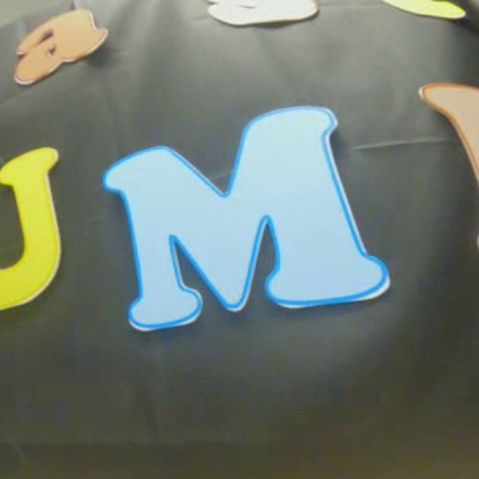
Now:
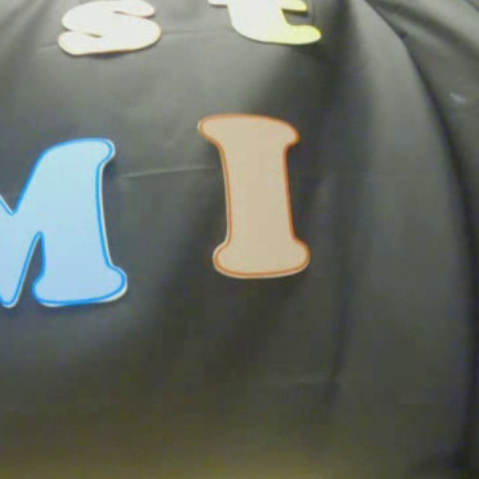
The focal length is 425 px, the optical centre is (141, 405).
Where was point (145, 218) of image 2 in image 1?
[390, 197]
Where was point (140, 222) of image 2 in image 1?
[388, 202]
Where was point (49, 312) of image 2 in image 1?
[288, 314]
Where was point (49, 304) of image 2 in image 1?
[289, 305]
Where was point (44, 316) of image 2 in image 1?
[281, 320]
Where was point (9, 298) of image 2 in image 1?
[235, 300]
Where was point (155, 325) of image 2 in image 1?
[419, 327]
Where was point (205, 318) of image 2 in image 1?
[467, 319]
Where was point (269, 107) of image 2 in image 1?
[471, 78]
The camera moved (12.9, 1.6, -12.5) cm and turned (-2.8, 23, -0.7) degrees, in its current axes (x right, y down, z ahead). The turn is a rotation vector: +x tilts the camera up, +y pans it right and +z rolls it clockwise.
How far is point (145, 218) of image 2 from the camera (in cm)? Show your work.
Same point in image 1: (390, 197)
Lens distortion: too large to triangulate
Estimated depth ~ 60.5 cm
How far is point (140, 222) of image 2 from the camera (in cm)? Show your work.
Same point in image 1: (388, 202)
Lens distortion: too large to triangulate
Estimated depth ~ 60.7 cm
